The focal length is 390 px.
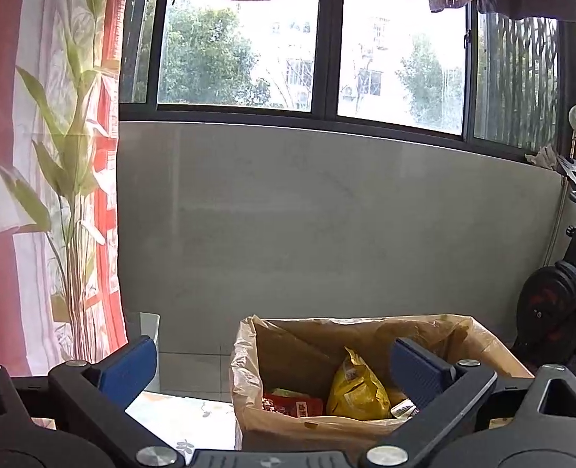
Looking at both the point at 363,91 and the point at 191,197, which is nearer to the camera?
the point at 191,197

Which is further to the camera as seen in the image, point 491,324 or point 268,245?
point 491,324

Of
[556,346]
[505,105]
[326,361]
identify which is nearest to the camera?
[326,361]

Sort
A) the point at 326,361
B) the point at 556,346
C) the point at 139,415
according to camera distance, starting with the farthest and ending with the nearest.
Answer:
the point at 556,346, the point at 139,415, the point at 326,361

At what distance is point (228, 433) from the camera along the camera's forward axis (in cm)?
54.2

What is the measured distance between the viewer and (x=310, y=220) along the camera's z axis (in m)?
1.588

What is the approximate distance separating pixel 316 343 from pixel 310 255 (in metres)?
1.154

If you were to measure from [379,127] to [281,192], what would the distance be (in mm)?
552

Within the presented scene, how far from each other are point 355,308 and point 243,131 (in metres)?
0.898

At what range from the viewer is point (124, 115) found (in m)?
1.447

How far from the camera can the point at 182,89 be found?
4.987 ft

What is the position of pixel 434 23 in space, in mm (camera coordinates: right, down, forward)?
(719, -1028, 1621)

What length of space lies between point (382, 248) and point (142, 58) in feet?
4.334

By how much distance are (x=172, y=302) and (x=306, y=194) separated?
0.706m

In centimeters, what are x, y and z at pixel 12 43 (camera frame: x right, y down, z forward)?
(-34.6, -24.8, 36.4)

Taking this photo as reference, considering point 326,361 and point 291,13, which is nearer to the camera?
point 326,361

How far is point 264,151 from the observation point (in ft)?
4.914

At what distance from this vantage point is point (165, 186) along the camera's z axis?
146.2cm

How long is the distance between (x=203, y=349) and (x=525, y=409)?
169.3cm

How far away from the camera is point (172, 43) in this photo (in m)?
1.462

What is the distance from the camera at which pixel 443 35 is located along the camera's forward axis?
5.390 feet

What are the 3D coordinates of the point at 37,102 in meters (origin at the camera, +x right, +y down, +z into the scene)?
(-0.353, -0.192, 0.454)

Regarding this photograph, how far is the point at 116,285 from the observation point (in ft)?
2.790
